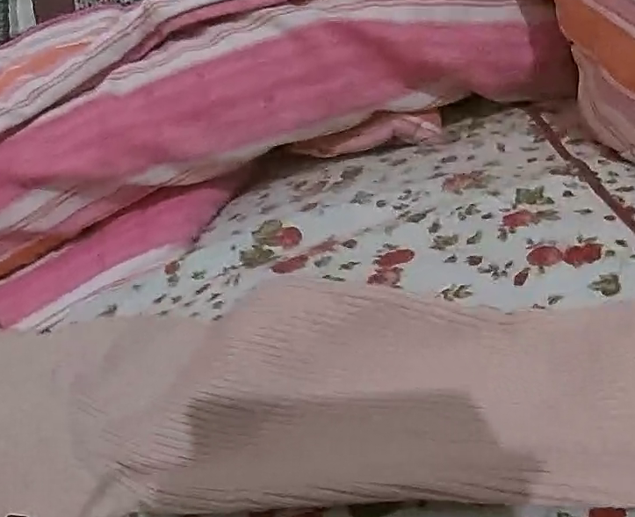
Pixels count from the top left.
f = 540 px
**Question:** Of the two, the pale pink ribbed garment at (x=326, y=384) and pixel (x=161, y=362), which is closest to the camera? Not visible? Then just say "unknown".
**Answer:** pale pink ribbed garment at (x=326, y=384)

